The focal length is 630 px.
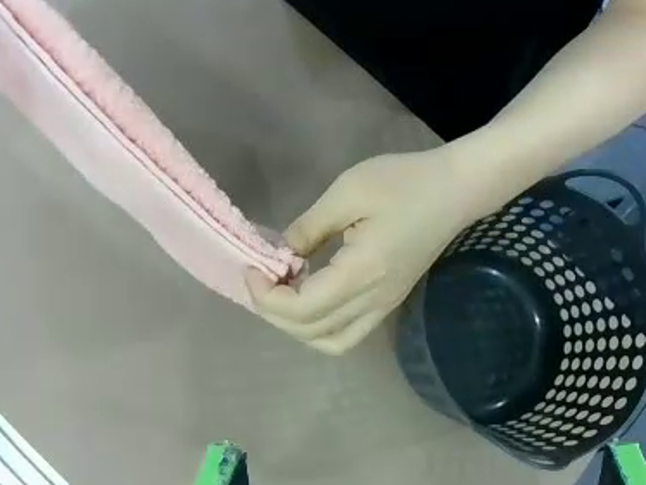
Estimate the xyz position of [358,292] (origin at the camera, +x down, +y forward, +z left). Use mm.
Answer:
(34, 419, -24)

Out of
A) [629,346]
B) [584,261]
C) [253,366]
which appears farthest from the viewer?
[253,366]

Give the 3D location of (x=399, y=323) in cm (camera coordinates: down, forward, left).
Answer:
(8.9, 68.3, -8.4)

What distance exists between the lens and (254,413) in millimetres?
666

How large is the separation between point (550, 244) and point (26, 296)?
23.20 inches

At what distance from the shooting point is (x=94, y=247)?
686mm

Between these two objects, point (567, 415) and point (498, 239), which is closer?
point (567, 415)

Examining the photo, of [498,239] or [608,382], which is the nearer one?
[608,382]

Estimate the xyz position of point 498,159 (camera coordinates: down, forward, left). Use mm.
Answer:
(-62, 441, -126)

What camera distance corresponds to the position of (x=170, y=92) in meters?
0.74

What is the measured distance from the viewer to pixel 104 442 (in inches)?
25.11

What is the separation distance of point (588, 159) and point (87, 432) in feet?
5.52

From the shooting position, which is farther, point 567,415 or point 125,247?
point 125,247

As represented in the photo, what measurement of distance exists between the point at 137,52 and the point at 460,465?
2.094ft

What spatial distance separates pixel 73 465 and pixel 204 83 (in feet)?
1.54

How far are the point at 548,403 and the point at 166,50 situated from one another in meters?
0.62

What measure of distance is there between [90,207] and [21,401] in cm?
23.3

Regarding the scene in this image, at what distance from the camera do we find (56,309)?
26.16 inches

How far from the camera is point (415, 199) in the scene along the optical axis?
1.373 ft

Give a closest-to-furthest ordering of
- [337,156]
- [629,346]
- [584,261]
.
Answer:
[629,346] < [584,261] < [337,156]

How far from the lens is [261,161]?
733mm

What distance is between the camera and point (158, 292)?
2.244 feet

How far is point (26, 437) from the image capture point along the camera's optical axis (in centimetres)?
62.6
